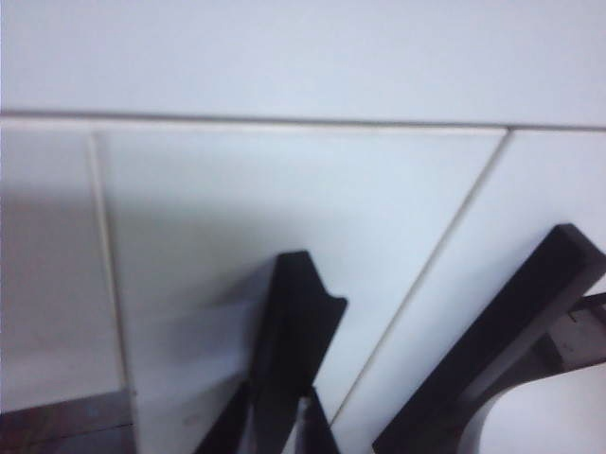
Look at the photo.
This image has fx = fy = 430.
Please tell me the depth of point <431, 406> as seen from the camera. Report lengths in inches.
5.7 in or so.

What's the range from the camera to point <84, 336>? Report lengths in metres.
Somewhere near 0.077 m.

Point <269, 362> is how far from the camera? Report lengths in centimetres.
It's roughly 8.1 cm from the lens.

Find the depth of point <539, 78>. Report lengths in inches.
I'd say 2.7 in.

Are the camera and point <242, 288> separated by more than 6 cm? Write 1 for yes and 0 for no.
1

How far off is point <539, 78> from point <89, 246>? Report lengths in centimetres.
roughly 7.5 cm

